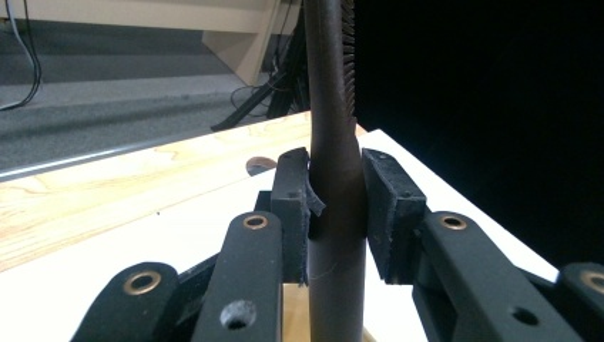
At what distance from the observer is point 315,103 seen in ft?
0.295

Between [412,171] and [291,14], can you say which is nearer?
[412,171]

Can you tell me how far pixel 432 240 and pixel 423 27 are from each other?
43.67 inches

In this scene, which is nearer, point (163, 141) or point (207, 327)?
point (207, 327)

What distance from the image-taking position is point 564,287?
0.061m

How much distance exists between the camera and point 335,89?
8.7cm

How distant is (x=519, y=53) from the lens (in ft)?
2.685

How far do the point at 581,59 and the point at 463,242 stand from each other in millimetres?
954

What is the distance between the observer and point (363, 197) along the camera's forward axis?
9.5 centimetres

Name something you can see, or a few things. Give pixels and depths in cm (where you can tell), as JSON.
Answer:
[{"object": "cup", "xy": [295, 314]}, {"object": "dark utensil", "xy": [329, 91], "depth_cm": 8.7}]

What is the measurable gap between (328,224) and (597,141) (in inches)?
36.88

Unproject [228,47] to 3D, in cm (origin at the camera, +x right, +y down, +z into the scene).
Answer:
(-45.9, -77.2, 192.6)

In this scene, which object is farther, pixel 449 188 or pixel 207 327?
pixel 449 188

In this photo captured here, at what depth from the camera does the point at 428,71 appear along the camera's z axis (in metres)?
1.022

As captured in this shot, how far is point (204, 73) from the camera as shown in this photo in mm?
1804

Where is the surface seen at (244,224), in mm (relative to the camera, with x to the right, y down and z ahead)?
(-13, 12, 72)

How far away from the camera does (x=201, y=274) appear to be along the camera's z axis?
0.223ft

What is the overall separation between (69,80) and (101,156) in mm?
509
